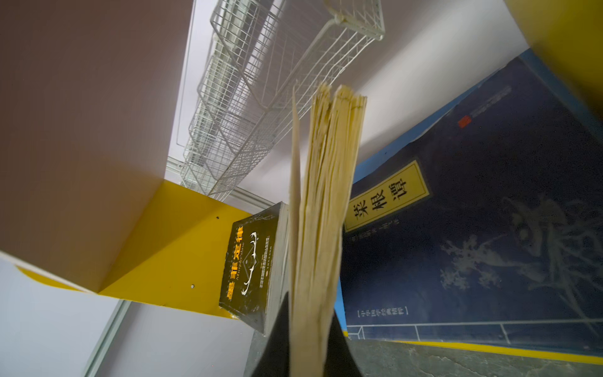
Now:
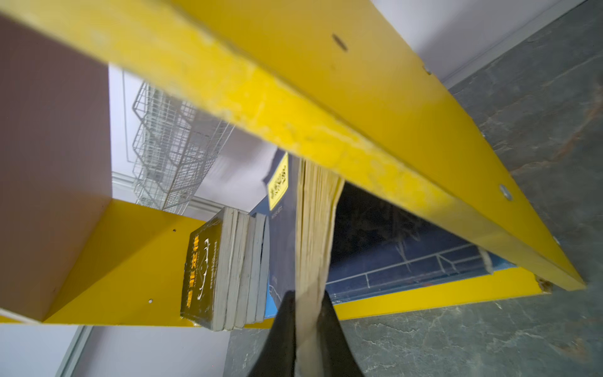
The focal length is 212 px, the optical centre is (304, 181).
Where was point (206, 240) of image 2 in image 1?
[253, 234]
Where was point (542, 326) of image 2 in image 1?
out of view
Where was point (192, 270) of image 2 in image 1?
[235, 261]
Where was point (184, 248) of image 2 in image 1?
[226, 237]
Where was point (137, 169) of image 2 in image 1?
[186, 152]
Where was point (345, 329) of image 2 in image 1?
[397, 353]
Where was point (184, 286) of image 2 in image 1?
[224, 275]
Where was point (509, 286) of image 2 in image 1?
out of view
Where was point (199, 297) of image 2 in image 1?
[244, 292]
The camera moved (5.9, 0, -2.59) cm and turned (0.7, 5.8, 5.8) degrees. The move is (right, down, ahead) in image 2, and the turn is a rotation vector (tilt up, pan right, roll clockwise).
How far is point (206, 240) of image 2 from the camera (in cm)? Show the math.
Match in image 1: (253, 234)
Lens distortion: small
Without the rotation = (253, 234) rotated by (-0.7, -5.8, -5.8) degrees = (235, 244)
Parallax in x = 235 − 206 = 29 px
Pixels from centre = 235 − 304 = -69 px
Depth = (focal length × move right − pixels from centre × move ahead) ÷ parallax = (212 × 5.9 − (-69) × (-2.59)) ÷ 29 = (1250.8 − 178.71) ÷ 29 = 1072.09 ÷ 29 = 37.0 cm
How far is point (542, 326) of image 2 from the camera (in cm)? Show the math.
Match in image 1: out of view, so can't triangulate
Depth ≈ 18.5 cm
